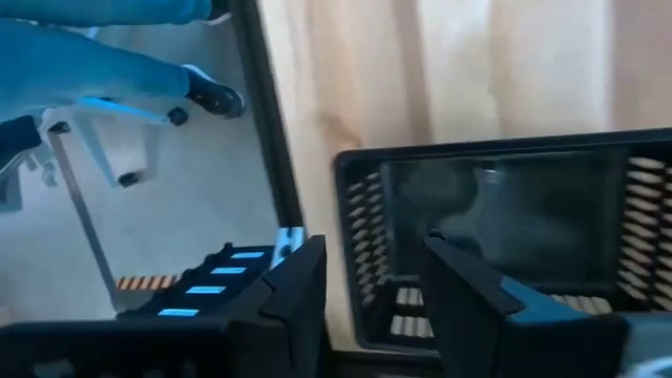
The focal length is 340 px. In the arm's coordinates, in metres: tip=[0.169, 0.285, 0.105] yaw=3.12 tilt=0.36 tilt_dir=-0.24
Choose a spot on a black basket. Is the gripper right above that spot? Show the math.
Black basket: at (551, 205)
Where the gripper would land: (423, 172)
Gap right in the picture ≈ 0.074 m
Gap up in the picture ≈ -0.014 m
Picture right, in the arm's axes = (cos(yaw), sin(yaw)) = (cos(3.12), sin(3.12)) = (-1.000, 0.022)
Picture up, in the arm's axes = (-sin(yaw), cos(yaw)) = (-0.022, -1.000)
Move = gap right × picture right + gap up × picture up = 0.074 × (-1.000, 0.022) + (-0.014) × (-0.022, -1.000) = (-0.074, 0.016) m
Target = tip + move = (0.169, 0.285) + (-0.074, 0.016) = (0.095, 0.301) m
Length of the move = √((-0.074)² + 0.016²) = 0.076 m
Lined up (within 0.02 m)? 0.076 ≥ 0.02, so no
